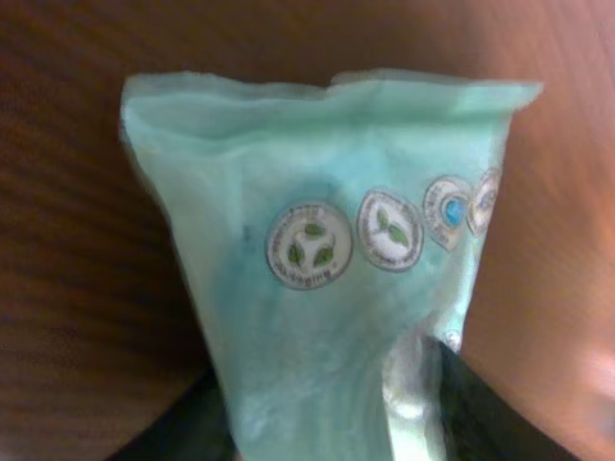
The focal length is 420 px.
the point at (604, 395) depth from viewpoint:
29.2 centimetres
distance from camera to the green packet located at (313, 231):
8.0 centimetres
farther target (the point at (450, 48), the point at (167, 177)):
The point at (450, 48)
the point at (22, 77) camera depth:
6.1 centimetres
which nearer the point at (574, 425) or the point at (147, 182):
The point at (147, 182)
the point at (158, 229) depth from viewpoint:
7.8 centimetres
true distance the green packet located at (313, 231) to the point at (604, 395):
32.3 centimetres
